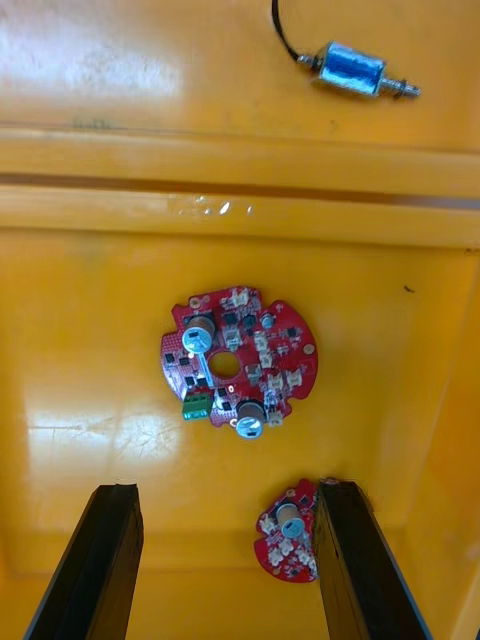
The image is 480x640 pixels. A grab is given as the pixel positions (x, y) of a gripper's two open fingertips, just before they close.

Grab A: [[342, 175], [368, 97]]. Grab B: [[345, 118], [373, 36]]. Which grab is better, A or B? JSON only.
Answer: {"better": "B", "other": "finger_hits_object"}

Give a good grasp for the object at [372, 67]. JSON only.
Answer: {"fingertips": [[344, 119], [370, 34]]}

